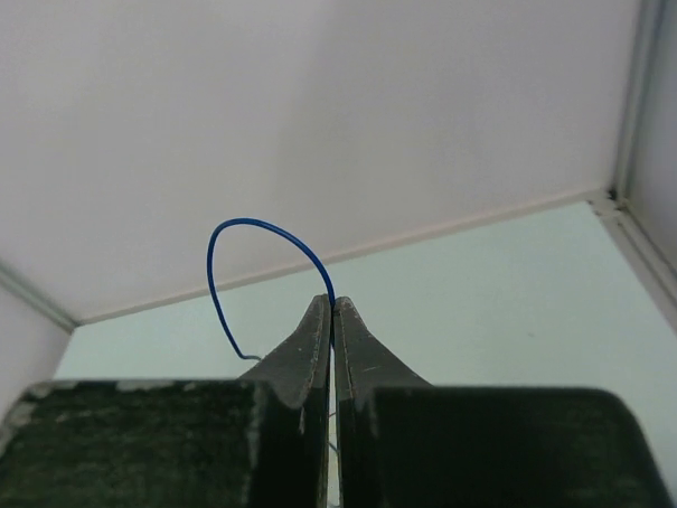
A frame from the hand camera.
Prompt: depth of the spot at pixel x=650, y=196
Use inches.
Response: Roughly 28.1 in.

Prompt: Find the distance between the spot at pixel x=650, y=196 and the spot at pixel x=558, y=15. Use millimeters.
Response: Close to 340 mm.

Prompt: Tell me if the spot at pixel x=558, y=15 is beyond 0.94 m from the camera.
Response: No

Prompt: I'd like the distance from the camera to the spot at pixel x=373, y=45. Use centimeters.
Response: It's 59.6 cm away.

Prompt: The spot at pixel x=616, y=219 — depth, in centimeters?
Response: About 74.4 cm from the camera.

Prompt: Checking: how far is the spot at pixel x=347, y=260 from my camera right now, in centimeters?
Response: 85.2 cm or so.

